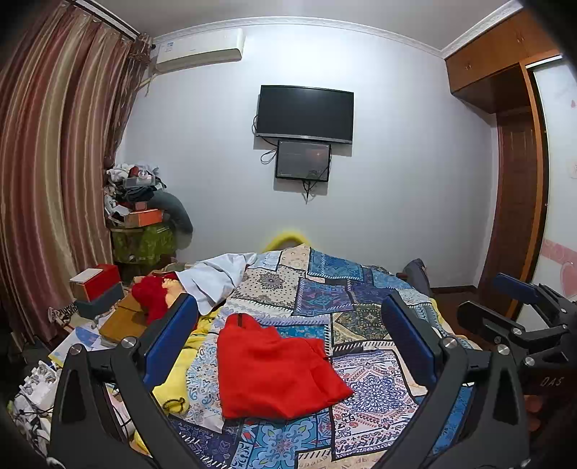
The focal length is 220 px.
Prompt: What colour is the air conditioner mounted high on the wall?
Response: The air conditioner is white.

Prompt: What's the camera's distance to the piled stand located at x=140, y=224? Measure in m.
Response: 1.26 m

Prompt: ok so the red plush toy located at x=151, y=292 and the TV located at x=305, y=112, which one is further away from the camera in this shot
Response: the TV

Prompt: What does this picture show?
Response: A robot gripper reaches into a cluttered bedroom, where a folded cloth lies on a patterned bed, with screens mounted on the far wall and piles of belongings on the left.

Prompt: From where the camera stands, is the red garment located at x=274, y=372 or the white cloth located at x=216, y=277 closer?
Response: the red garment

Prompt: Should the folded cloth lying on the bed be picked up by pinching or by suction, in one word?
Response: Pinching

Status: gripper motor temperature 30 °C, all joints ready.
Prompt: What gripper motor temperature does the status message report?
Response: 30 °C

Prompt: Work out how far the patchwork bedspread located at x=364, y=393 is from the camera's viewpoint. Measure in m.
Response: 0.36 m

